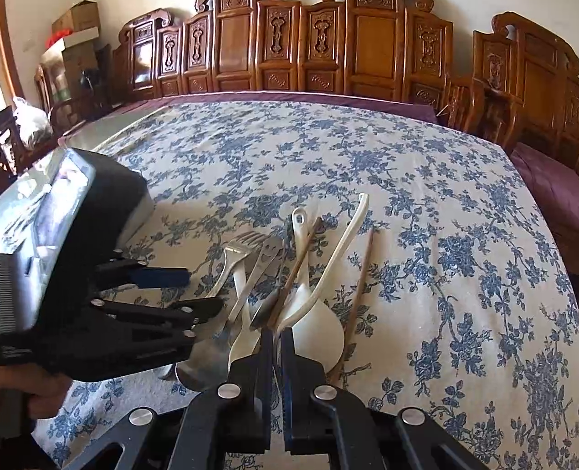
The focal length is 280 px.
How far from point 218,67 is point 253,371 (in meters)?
1.605

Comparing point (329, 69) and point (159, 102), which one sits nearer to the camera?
point (329, 69)

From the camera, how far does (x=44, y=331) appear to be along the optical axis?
0.083m

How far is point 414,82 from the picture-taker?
1029mm

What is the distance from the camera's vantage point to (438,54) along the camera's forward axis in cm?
92.2

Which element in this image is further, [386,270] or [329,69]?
[329,69]

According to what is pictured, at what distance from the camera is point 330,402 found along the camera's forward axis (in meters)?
0.070

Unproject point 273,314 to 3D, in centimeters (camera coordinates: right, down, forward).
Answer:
(-1.2, 6.1, 21.1)

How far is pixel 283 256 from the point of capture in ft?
0.891

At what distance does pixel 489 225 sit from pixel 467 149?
10.53 inches

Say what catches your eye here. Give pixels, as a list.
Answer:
- white spoon (336, 251)

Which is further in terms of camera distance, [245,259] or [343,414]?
[245,259]

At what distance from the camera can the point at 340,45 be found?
3.505ft

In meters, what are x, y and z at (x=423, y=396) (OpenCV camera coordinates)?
(0.101, 0.114, 0.163)

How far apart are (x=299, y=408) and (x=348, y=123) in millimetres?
572

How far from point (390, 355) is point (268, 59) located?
56.07 inches

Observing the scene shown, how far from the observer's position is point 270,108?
64.9cm

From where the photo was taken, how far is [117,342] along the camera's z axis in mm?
111
